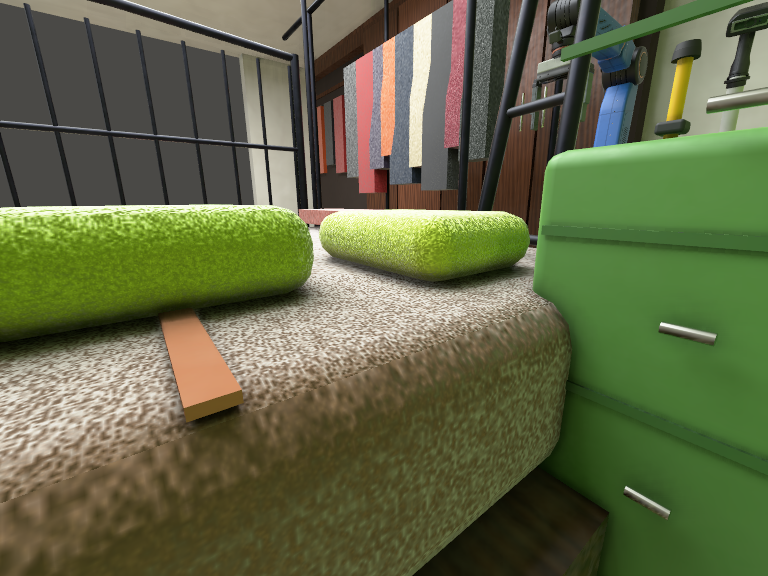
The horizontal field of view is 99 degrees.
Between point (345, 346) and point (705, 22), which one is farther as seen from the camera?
point (705, 22)

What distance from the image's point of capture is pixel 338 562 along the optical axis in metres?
0.310

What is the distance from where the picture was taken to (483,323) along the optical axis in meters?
0.456

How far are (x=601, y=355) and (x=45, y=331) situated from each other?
28.81 inches

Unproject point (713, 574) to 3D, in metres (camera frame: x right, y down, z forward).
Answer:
(0.433, 0.376, 0.436)

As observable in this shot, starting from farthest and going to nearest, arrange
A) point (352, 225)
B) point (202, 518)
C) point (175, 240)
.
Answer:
point (352, 225), point (175, 240), point (202, 518)

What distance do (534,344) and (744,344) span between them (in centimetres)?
21.9

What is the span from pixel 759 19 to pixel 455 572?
1633 mm

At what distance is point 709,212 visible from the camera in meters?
0.385

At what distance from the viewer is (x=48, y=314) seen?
367mm

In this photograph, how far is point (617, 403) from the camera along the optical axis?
49.2 cm

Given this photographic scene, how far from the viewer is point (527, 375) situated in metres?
0.462

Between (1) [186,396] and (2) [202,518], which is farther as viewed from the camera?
(1) [186,396]

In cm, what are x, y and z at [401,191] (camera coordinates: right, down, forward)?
(18.9, -104.4, 358.9)

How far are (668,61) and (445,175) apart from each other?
1.625m

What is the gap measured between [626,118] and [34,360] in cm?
167.7

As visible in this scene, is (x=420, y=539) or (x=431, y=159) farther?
(x=431, y=159)

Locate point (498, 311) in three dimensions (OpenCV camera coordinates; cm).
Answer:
(17.1, 3.5, 49.5)

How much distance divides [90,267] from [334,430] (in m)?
0.336

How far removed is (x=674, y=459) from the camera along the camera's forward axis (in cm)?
45.0

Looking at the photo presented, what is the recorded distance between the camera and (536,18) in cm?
222.4

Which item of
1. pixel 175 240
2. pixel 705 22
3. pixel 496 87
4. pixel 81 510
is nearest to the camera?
pixel 81 510

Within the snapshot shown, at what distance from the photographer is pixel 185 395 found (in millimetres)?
255
